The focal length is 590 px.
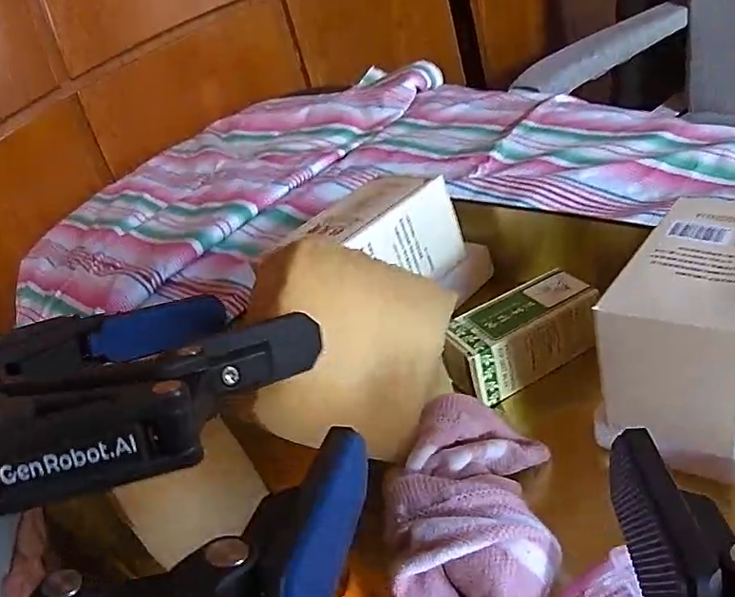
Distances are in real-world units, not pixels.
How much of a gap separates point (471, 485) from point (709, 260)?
110 mm

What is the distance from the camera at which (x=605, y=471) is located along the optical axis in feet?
0.67

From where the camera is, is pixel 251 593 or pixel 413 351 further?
pixel 413 351

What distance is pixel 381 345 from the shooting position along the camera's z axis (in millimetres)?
205

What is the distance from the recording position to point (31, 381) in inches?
5.37

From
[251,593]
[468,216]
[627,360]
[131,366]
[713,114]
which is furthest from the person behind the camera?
[713,114]

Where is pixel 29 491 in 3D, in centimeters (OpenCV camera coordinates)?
(-7.8, 4.2, 11.1)

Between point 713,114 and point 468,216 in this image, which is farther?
point 713,114

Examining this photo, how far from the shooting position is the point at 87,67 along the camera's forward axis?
2.479ft

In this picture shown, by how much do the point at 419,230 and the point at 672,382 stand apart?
0.16 meters

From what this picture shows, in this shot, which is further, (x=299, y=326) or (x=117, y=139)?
(x=117, y=139)

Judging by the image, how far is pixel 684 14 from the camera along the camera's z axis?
802mm

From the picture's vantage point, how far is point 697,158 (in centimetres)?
36.4

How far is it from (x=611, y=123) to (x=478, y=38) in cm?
83.1

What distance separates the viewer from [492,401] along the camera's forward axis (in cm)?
24.9

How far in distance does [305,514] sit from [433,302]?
13.3 centimetres

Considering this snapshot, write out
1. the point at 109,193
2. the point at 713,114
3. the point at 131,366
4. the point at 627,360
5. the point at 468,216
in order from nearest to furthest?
the point at 131,366 → the point at 627,360 → the point at 468,216 → the point at 109,193 → the point at 713,114

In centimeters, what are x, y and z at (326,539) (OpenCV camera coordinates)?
(-0.8, 4.0, 9.2)

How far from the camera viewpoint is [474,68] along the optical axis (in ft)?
3.97

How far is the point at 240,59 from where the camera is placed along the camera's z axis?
90.6 centimetres

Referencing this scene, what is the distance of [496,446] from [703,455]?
0.237 feet

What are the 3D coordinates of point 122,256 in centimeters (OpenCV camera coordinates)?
(-23.7, -3.8, 52.6)

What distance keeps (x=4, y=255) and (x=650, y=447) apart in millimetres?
905
